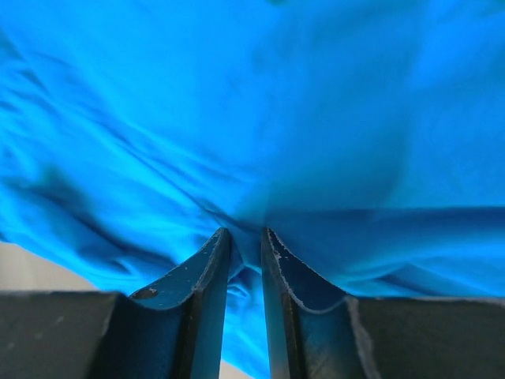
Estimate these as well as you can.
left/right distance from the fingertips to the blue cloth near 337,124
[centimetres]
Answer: right: 3.6
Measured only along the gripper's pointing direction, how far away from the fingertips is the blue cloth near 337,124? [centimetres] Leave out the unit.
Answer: 1.4
